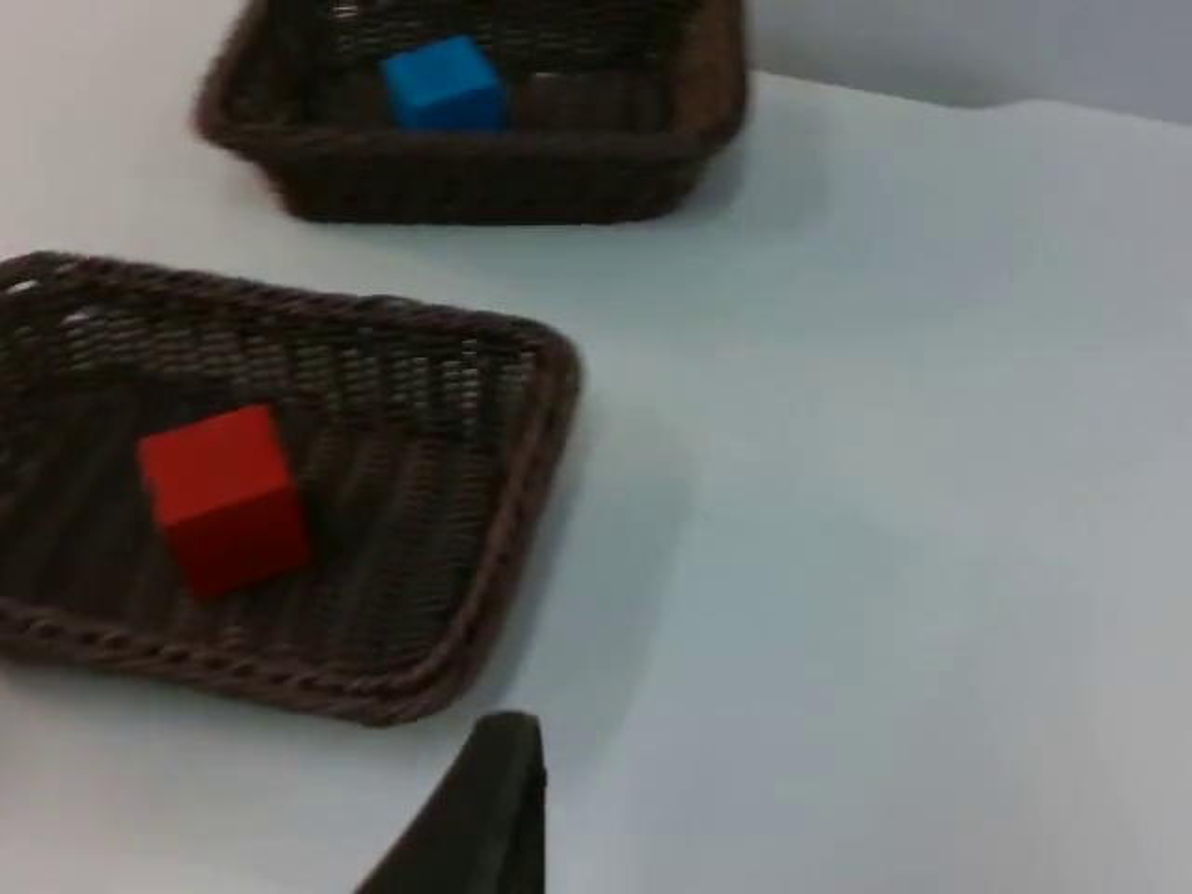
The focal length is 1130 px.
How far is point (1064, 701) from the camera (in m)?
0.435
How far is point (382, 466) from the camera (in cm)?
51.0
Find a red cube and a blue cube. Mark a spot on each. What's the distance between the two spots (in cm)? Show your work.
Red cube: pixel (216, 475), depth: about 44.0 cm
Blue cube: pixel (444, 88), depth: about 60.9 cm
Gap across the image: about 21.7 cm
Depth gap = 60.9 - 44.0 = 16.9 cm
Distance = sqrt(gap across the image^2 + depth gap^2) = sqrt(21.7^2 + 16.9^2) = 27.5 cm
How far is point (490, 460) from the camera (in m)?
0.508
